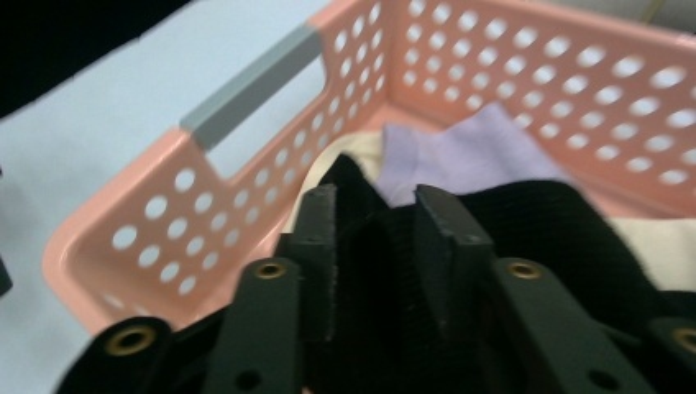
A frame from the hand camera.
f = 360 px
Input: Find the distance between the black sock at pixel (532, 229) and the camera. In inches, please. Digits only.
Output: 5.0
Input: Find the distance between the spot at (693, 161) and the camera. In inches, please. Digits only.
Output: 6.4
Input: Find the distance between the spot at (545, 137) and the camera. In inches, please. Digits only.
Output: 7.8
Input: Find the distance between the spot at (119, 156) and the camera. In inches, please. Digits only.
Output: 10.4
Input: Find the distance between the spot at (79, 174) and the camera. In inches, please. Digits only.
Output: 10.1
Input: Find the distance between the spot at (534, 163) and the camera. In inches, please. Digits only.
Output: 7.2
